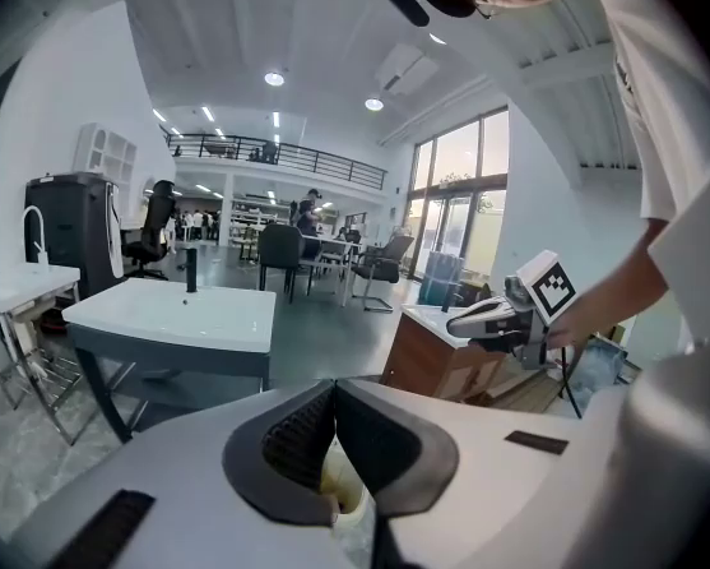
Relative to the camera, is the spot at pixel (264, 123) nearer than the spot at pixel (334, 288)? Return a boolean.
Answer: False
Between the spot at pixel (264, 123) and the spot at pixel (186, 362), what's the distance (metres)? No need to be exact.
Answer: Measured point to point, the spot at pixel (264, 123) and the spot at pixel (186, 362) are 7.0 m apart.
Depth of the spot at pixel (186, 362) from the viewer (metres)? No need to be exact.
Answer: Along the camera's viewing axis, the spot at pixel (186, 362) is 0.4 m out.
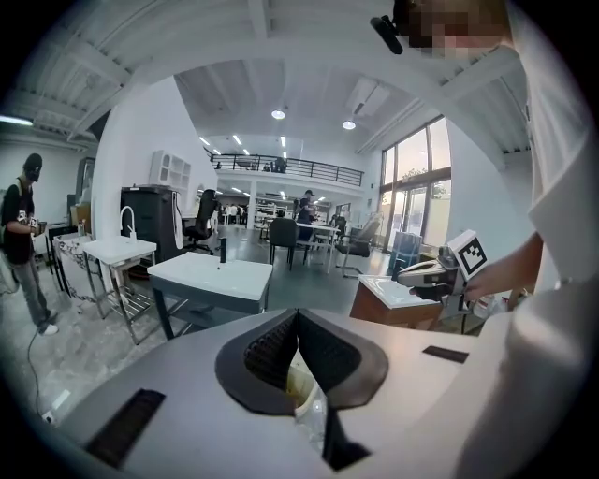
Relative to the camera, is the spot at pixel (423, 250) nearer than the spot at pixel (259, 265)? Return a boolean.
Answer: False
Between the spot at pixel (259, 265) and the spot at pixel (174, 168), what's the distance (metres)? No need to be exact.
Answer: Measured point to point, the spot at pixel (259, 265) and the spot at pixel (174, 168) are 3.0 m apart.
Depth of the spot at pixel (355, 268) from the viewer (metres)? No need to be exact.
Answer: Along the camera's viewing axis, the spot at pixel (355, 268) is 2.6 m out.
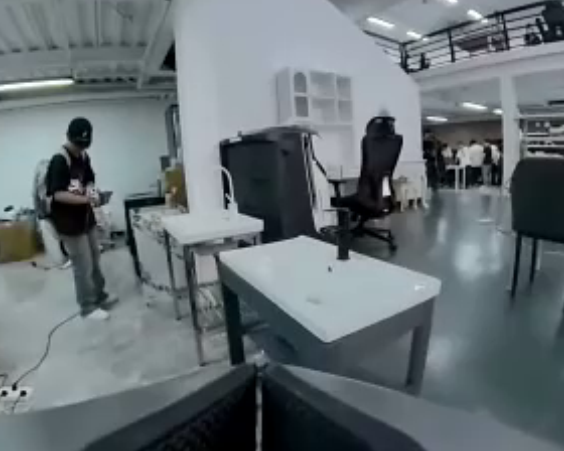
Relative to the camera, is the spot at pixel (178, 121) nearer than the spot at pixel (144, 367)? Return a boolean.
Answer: False
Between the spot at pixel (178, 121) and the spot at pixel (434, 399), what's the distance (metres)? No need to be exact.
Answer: Measured point to point, the spot at pixel (178, 121) and the spot at pixel (434, 399) are 4.0 m apart.
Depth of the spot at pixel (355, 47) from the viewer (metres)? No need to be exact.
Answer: Along the camera's viewing axis, the spot at pixel (355, 47) is 3.7 m out.
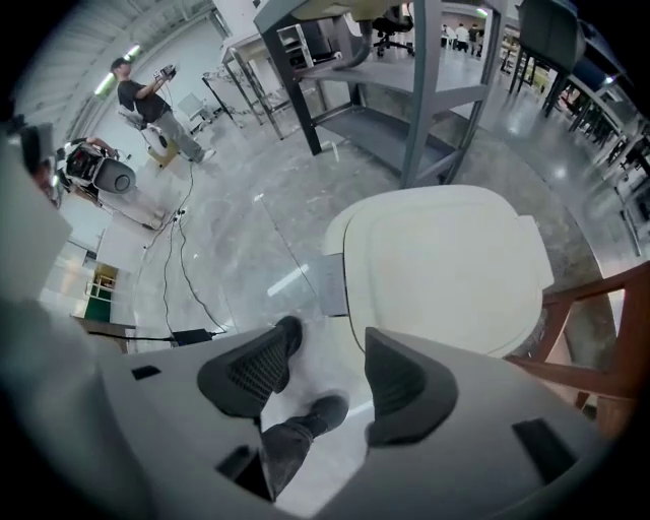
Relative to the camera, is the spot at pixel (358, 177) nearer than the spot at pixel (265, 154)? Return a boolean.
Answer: True
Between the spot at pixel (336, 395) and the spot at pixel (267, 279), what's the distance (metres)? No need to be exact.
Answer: Measured point to point, the spot at pixel (336, 395) and the spot at pixel (267, 279) are 0.5 m apart.
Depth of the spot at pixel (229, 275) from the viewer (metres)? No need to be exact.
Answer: Along the camera's viewing axis, the spot at pixel (229, 275) is 0.7 m out.
